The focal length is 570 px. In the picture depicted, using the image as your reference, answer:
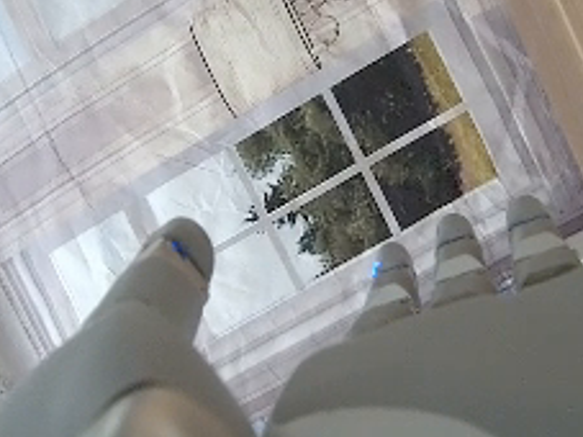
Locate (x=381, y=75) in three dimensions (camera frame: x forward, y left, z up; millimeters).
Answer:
(565, -94, 134)

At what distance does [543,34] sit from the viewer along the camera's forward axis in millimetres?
448

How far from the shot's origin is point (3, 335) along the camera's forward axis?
2.255 feet

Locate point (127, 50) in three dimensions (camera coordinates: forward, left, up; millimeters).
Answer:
(610, 169, 165)

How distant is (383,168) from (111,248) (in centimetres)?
30.4

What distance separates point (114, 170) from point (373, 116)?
283 millimetres

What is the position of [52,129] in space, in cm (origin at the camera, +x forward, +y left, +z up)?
(64.1, 25.4, 9.0)

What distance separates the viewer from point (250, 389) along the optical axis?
0.630 m

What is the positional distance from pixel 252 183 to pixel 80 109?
0.202m

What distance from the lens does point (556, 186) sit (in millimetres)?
549

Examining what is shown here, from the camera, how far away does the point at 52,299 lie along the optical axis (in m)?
0.670

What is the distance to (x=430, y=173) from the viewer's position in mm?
569

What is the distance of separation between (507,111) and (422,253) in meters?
0.157

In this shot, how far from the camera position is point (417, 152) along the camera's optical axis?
56.9cm

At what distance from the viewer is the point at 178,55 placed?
600mm

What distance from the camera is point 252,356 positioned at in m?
0.625

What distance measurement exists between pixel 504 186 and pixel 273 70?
26.0cm
